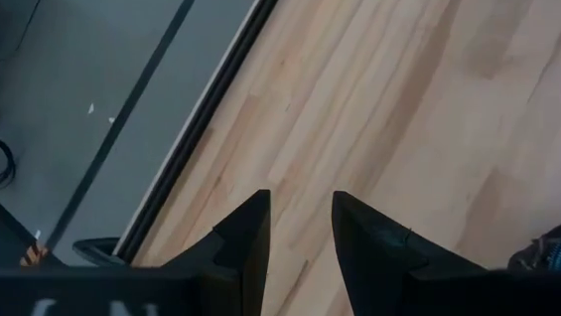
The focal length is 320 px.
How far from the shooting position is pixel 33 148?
1.86m

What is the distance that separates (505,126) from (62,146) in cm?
206.0

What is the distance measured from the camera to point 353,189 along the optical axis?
0.43m

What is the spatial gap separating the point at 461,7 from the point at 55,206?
6.548ft

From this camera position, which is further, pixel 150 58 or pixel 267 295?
pixel 150 58

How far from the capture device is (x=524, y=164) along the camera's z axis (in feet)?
1.25

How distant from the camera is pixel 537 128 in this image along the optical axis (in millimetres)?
384

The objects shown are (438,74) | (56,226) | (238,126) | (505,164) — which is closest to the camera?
(505,164)

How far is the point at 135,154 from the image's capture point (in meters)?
1.62

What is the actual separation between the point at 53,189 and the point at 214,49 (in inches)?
46.29

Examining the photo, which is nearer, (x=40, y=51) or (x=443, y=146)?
(x=443, y=146)

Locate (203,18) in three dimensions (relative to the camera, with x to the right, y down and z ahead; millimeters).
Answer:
(-411, -740, 1682)

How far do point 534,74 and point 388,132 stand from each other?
188mm

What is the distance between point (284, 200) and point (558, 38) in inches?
15.91

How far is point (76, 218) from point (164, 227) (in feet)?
4.76

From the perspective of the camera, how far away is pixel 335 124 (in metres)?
0.46

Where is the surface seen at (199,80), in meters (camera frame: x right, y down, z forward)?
(-0.408, -0.386, 1.600)

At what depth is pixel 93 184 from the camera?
1.66m

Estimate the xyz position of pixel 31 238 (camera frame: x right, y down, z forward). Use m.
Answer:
(-1.346, 0.436, 1.710)

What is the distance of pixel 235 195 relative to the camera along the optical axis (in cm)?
48.3

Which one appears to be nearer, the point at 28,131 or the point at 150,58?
the point at 150,58

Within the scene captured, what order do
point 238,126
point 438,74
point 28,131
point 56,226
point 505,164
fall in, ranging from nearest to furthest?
point 505,164, point 438,74, point 238,126, point 56,226, point 28,131

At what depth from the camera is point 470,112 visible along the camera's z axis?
410 millimetres
